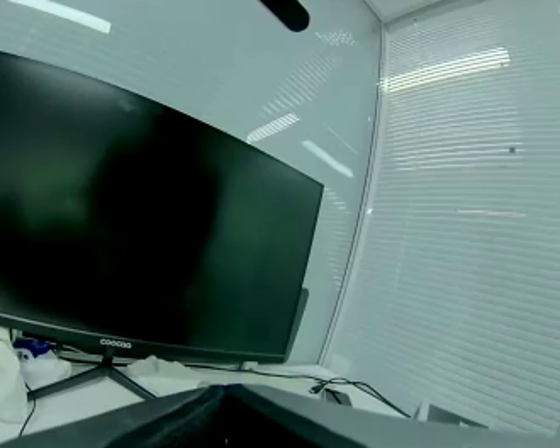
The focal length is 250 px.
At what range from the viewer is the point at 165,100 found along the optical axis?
50.4cm

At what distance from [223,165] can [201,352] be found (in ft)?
0.989

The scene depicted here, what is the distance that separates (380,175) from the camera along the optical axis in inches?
39.76

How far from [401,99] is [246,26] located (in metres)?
0.700

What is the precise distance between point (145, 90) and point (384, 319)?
933mm

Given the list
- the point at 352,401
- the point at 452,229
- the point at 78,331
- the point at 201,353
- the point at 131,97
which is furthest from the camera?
the point at 452,229

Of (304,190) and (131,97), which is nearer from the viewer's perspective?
(131,97)

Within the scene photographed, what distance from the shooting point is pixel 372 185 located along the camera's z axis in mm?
1013

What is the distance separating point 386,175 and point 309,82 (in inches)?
17.41

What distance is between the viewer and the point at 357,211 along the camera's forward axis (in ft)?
3.217

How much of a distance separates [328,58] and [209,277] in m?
0.890

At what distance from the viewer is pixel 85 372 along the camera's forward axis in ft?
0.929

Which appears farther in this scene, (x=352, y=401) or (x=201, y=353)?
(x=352, y=401)

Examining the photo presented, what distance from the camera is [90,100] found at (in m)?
0.279

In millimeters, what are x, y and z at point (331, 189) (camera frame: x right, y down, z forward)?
(172, -116, 874)

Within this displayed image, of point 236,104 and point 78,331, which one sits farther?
point 236,104

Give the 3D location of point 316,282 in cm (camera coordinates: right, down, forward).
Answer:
(12.3, 18.9, 84.0)

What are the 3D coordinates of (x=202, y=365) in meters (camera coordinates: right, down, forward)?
(-0.171, 0.333, 0.524)

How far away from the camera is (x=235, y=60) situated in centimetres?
62.1

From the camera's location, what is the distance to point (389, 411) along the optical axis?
606 millimetres

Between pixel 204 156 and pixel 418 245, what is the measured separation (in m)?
0.745

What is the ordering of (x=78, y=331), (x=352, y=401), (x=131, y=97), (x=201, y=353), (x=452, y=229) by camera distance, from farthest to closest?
(x=452, y=229)
(x=352, y=401)
(x=201, y=353)
(x=131, y=97)
(x=78, y=331)

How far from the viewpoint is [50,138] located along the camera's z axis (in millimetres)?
244
